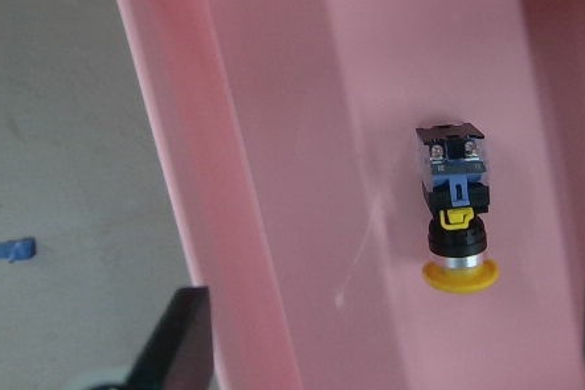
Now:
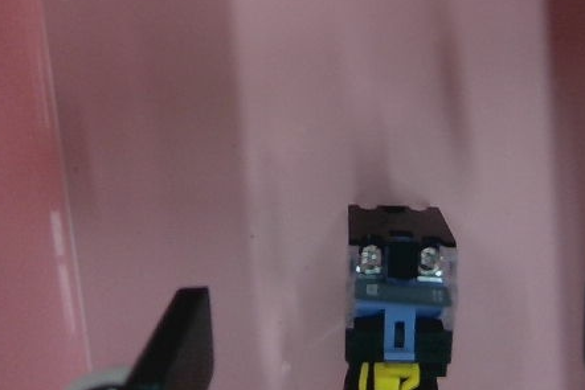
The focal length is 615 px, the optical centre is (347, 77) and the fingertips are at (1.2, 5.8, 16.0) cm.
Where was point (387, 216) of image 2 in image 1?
[441, 129]
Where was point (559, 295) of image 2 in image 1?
[549, 165]
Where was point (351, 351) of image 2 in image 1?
[433, 205]
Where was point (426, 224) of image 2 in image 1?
[465, 130]
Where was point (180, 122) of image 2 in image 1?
[306, 89]
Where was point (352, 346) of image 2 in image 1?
[433, 202]
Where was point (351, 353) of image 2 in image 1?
[433, 207]
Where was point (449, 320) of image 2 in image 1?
[486, 180]
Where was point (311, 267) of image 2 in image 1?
[397, 170]
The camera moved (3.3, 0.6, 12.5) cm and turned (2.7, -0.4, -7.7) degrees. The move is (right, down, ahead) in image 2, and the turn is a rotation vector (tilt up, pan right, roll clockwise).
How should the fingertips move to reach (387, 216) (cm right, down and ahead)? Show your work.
In image 1: (441, 129)
Lens distortion: small
With the camera's turn undone = (441, 129) rotated by (-2.7, 0.4, 7.7) degrees = (436, 171)
Disparity in x = 436 - 387 = 49 px
Pixels from centre = 436 - 347 = 89 px
Depth = (focal length * move right - pixels from centre * move ahead) / disparity = (615 * 3.3 - 89 * 12.5) / 49 = (2029.5 - 1112.5) / 49 = 917 / 49 = 18.7 cm
Right of the camera = (x - centre x) * depth / focal length = (387 - 347) * 18.7 / 615 = 1.2 cm
Down from the camera = (y - centre y) * depth / focal length = (216 - 77) * 18.7 / 615 = 4.2 cm
Offset = (right, down, depth) - fingertips = (1.2, 4.2, 18.7) - (1.2, 5.8, 16.0) = (0.0, -1.6, 2.7) cm
If I closed now, would that point be between the fingertips? no
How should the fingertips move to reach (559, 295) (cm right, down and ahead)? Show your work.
In image 1: (549, 165)
Lens distortion: small
With the camera's turn undone = (549, 165) rotated by (-2.7, 0.4, 7.7) degrees = (540, 222)
Disparity in y = 222 - 295 = -73 px
Pixels from centre = 222 - 77 = 145 px
Depth = (focal length * move down - pixels from centre * move ahead) / disparity = (615 * 0.6 - 145 * 12.5) / (-73) = (369 - 1812.5) / (-73) = -1443.5 / (-73) = 19.8 cm
Right of the camera = (x - centre x) * depth / focal length = (559 - 347) * 19.8 / 615 = 6.8 cm
Down from the camera = (y - centre y) * depth / focal length = (295 - 77) * 19.8 / 615 = 7.0 cm
Offset = (right, down, depth) - fingertips = (6.8, 7.0, 19.8) - (1.2, 5.8, 16.0) = (5.6, 1.2, 3.8) cm
If I closed now, would that point be between the fingertips? no
